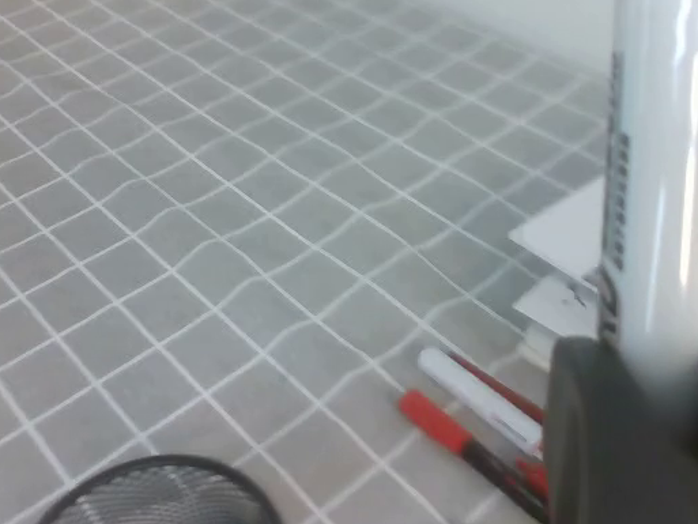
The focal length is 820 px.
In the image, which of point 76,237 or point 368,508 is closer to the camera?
point 368,508

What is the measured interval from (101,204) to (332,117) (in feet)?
0.617

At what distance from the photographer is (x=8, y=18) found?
780 mm

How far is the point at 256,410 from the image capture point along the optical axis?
41.6 cm

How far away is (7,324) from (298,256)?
172 mm

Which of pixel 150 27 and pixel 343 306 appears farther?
pixel 150 27

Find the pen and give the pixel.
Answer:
[668,150]

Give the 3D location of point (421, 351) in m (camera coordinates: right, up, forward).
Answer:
(0.039, -0.048, 0.443)

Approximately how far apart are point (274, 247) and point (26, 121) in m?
0.254

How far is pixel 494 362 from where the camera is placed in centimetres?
44.3

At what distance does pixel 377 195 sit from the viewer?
1.847 feet

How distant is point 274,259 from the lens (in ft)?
1.657

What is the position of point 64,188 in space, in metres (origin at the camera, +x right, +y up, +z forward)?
(-0.195, 0.051, 0.565)

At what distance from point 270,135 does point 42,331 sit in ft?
0.747

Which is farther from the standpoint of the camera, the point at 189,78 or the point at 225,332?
the point at 189,78

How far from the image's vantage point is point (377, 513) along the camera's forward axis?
38.2 centimetres

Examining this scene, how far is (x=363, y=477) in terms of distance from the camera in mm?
395

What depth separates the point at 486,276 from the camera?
49.5 cm
